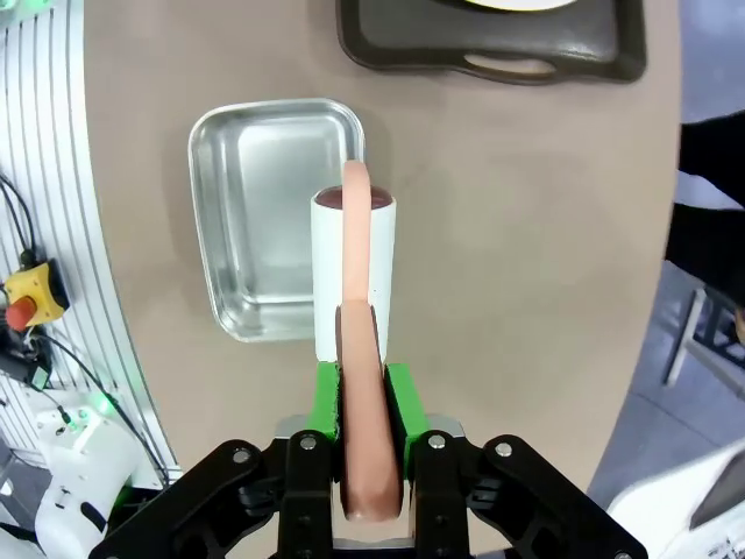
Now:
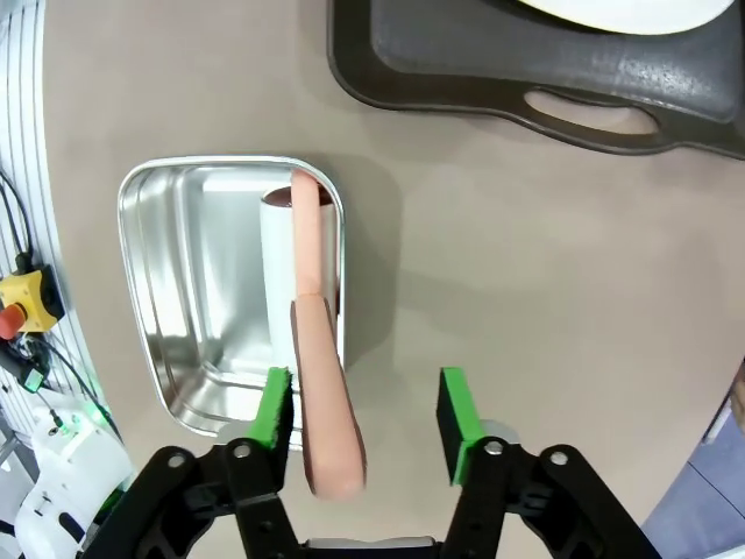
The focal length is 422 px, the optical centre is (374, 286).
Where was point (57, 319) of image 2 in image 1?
[63, 310]
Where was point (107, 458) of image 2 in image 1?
[116, 449]
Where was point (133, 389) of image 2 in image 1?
[166, 334]
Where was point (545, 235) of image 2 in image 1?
[489, 151]
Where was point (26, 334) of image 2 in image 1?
[31, 331]
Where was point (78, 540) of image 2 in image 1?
[101, 529]
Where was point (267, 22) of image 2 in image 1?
[284, 18]
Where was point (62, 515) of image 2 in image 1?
[83, 504]
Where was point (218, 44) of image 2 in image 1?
[248, 34]
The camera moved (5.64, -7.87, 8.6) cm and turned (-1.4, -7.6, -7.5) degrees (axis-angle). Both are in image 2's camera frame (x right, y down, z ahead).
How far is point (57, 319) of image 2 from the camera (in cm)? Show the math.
Same point in image 1: (63, 310)
Lens distortion: too large to triangulate
Depth: about 46.6 cm
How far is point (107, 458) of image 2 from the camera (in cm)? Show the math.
Same point in image 1: (116, 449)
Lens distortion: too large to triangulate
Depth: about 54.3 cm
